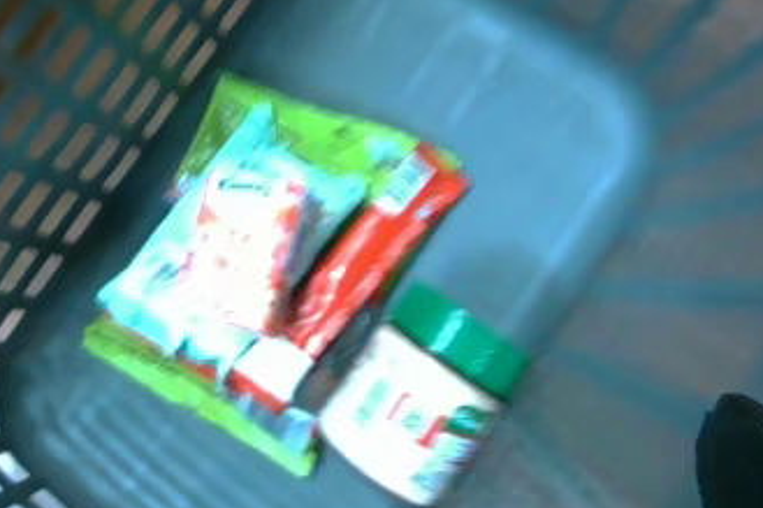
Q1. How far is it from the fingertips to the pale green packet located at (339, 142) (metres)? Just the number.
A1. 0.286

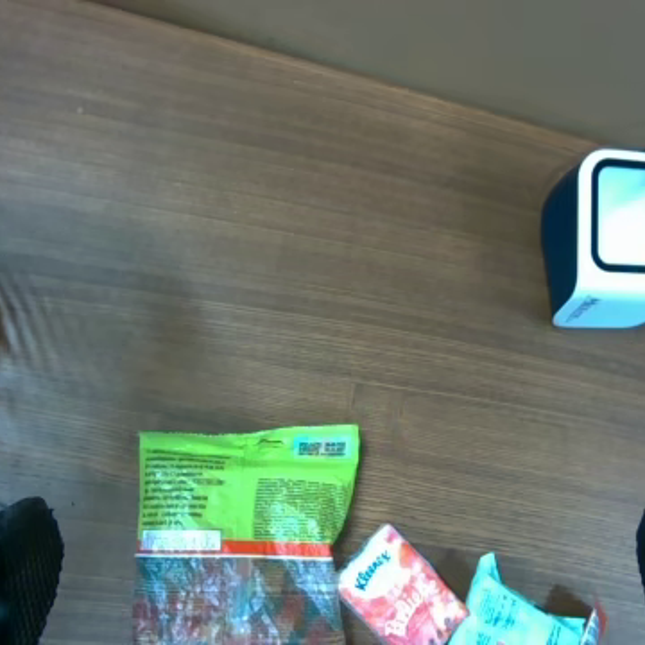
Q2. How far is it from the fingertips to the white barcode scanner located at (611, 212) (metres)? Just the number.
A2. 0.403

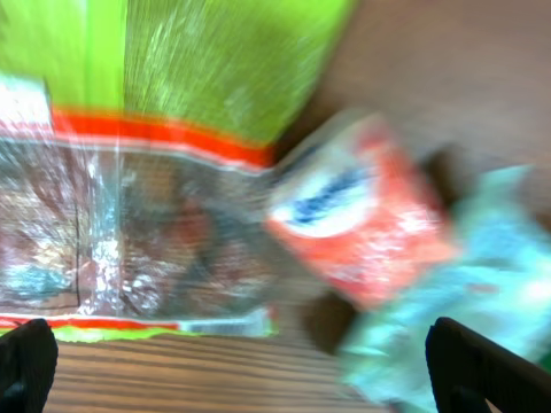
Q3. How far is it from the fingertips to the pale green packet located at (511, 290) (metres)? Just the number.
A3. 0.137

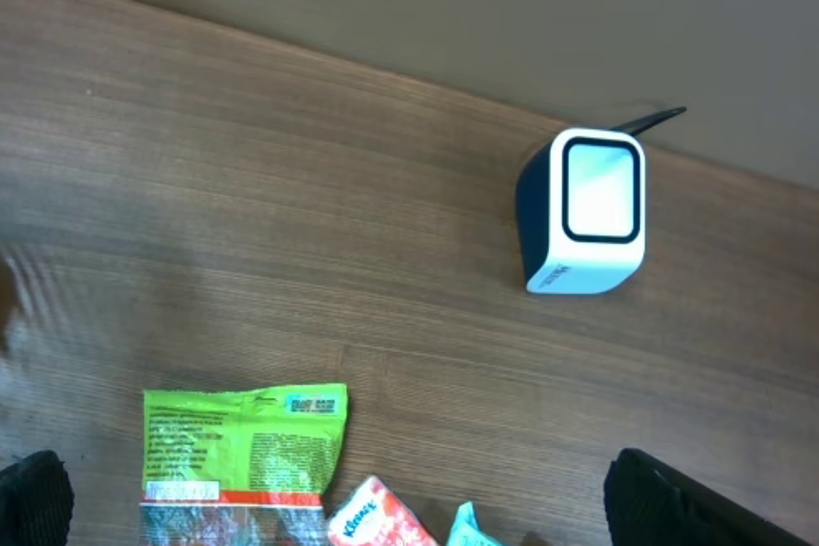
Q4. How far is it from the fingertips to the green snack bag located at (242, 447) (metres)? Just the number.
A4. 0.285

